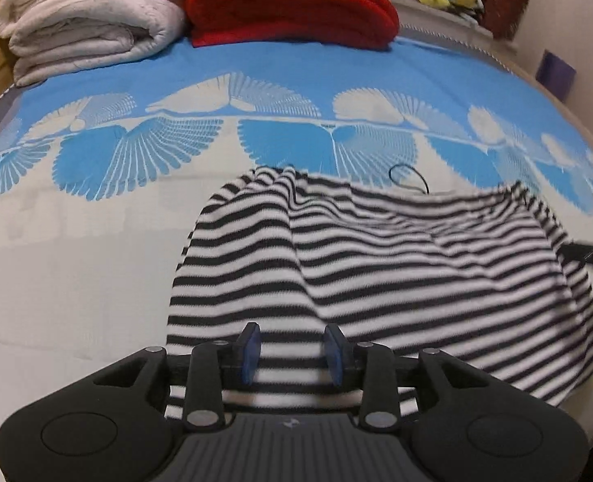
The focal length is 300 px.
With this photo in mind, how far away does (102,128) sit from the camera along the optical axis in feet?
1.29

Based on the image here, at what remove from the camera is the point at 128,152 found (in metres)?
0.36

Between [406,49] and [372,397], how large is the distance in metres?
1.03

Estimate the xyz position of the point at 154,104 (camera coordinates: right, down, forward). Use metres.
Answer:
(-0.238, -0.233, 0.437)

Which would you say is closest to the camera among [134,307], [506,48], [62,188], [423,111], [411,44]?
[134,307]

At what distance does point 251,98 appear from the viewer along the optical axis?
466 mm

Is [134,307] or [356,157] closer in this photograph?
[134,307]

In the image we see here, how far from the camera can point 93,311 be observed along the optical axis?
23.1 cm

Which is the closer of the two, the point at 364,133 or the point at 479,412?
the point at 479,412

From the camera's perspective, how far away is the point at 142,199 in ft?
1.03

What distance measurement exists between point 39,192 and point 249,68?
45.5 centimetres

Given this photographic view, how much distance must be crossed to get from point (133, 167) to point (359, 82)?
1.546 feet

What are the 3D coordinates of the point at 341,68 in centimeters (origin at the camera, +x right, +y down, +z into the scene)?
(10.2, -39.1, 60.6)

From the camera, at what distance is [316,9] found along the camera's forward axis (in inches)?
24.18

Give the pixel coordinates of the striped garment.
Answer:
(383, 278)

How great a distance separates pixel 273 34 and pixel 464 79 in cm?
56.6

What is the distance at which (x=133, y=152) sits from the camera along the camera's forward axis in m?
0.36

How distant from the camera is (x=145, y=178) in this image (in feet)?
1.09
